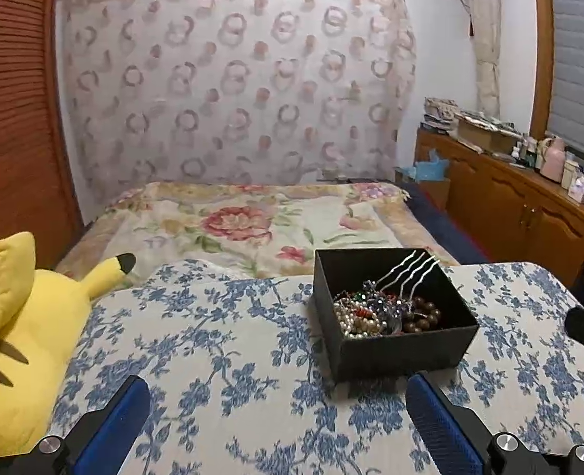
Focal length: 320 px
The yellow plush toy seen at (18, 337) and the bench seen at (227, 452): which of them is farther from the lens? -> the yellow plush toy
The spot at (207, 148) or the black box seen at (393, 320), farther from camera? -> the spot at (207, 148)
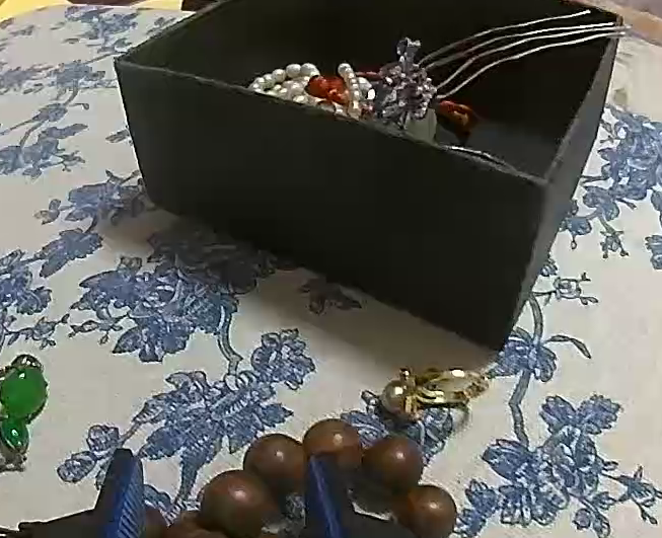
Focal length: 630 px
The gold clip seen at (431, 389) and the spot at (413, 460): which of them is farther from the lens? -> the gold clip seen at (431, 389)
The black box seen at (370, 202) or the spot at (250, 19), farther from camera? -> the spot at (250, 19)
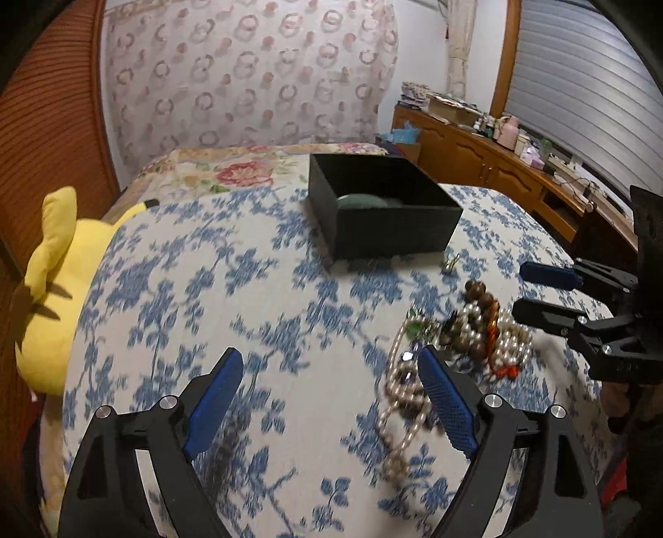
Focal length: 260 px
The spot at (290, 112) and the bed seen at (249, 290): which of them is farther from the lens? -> the spot at (290, 112)
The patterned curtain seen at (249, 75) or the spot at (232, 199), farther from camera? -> the patterned curtain seen at (249, 75)
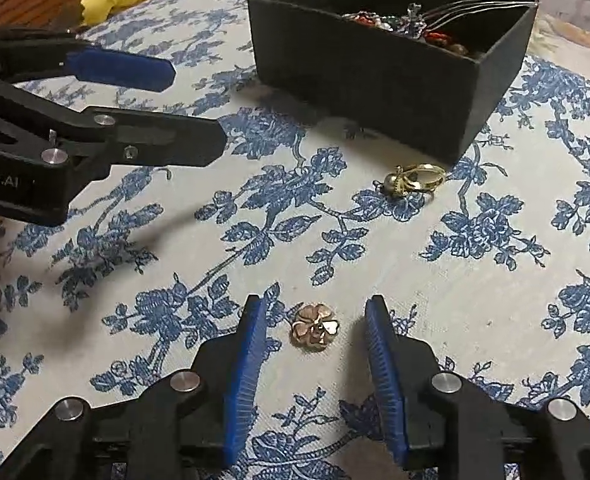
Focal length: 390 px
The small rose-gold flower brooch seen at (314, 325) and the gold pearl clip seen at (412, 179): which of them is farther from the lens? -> the gold pearl clip
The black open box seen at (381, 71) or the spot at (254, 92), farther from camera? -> the spot at (254, 92)
